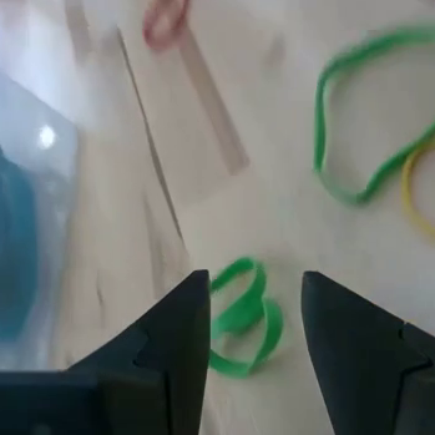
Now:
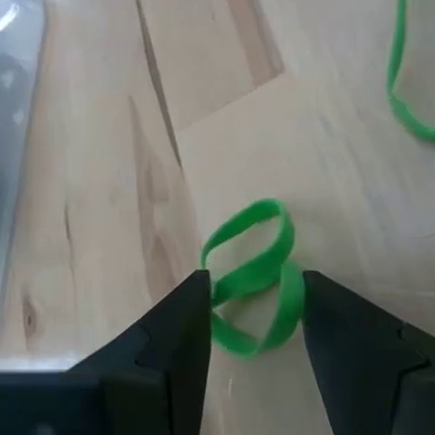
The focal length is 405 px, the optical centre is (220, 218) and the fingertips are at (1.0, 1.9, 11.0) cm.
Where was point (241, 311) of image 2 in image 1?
[234, 344]
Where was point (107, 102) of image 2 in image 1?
[126, 198]
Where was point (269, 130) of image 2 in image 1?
[243, 205]
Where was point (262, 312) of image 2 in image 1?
[250, 342]
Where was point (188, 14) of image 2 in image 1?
[181, 127]
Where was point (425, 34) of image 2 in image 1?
[339, 126]
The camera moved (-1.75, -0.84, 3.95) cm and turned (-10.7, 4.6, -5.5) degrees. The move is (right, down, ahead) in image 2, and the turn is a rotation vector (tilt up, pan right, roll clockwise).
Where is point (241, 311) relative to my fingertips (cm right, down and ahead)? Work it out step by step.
In image 1: (234, 344)
Lens distortion: small
With the camera's turn undone = (234, 344) rotated by (10.7, -4.6, 5.5) degrees = (193, 264)
Disparity in x = 193 - 241 = -48 px
Pixels from centre = 193 - 220 = -27 px
Depth = (focal length · move right - pixels from centre · move ahead) / disparity = (405 · (-1.75) - (-27) · 3.95) / (-48) = (-708.75 - (-106.65)) / (-48) = -602.1 / (-48) = 12.5 cm
Right of the camera = (x - centre x) · depth / focal length = (241 - 220) · 12.5 / 405 = 0.6 cm
Down from the camera = (y - centre y) · depth / focal length = (311 - 218) · 12.5 / 405 = 2.9 cm
Offset = (right, down, depth) - fingertips = (0.6, 2.9, 12.5) - (1.0, 1.9, 11.0) = (-0.4, 1.0, 1.5) cm
Is that point where the fingertips would close? maybe
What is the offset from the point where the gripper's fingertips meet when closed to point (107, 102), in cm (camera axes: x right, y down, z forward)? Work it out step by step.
In image 1: (126, 198)
Lens distortion: small
With the camera's turn undone = (126, 198) rotated by (10.7, -4.6, 5.5) degrees = (94, 108)
Disparity in x = 94 - 107 = -13 px
Pixels from centre = 94 - 220 = -126 px
Depth = (focal length · move right - pixels from centre · move ahead) / disparity = (405 · (-1.75) - (-126) · 3.95) / (-13) = (-708.75 - (-497.7)) / (-13) = -211.05 / (-13) = 16.2 cm
Right of the camera = (x - centre x) · depth / focal length = (107 - 220) · 16.2 / 405 = -4.5 cm
Down from the camera = (y - centre y) · depth / focal length = (102 - 218) · 16.2 / 405 = -4.6 cm
Offset = (right, down, depth) - fingertips = (-4.5, -4.6, 16.2) - (1.0, 1.9, 11.0) = (-5.5, -6.5, 5.2) cm
Is that point where the fingertips would close? no
